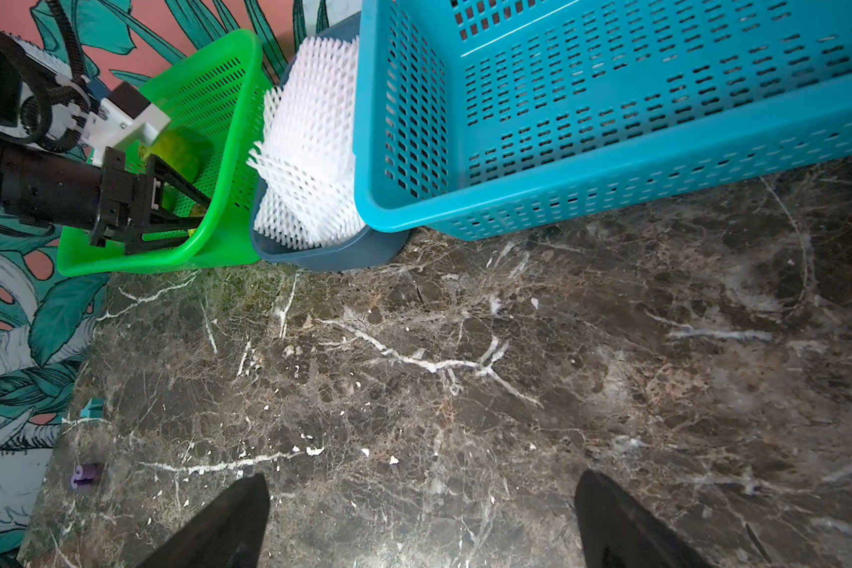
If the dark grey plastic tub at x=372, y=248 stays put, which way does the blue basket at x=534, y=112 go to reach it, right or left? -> Left
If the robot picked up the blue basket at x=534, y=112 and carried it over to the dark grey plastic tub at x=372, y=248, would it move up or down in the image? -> Down
